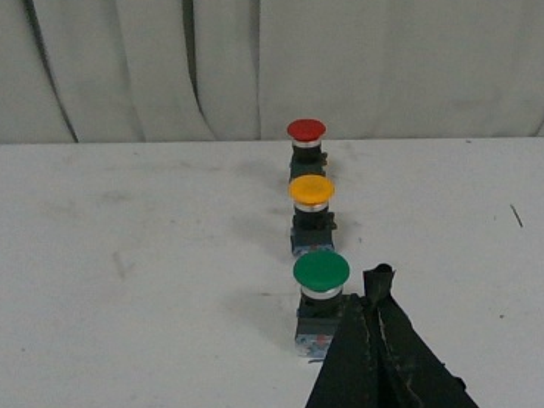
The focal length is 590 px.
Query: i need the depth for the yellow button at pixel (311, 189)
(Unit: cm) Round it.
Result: 49 centimeters
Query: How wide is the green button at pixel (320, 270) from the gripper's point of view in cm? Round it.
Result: 4 centimeters
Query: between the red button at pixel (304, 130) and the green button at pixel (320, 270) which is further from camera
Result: the red button
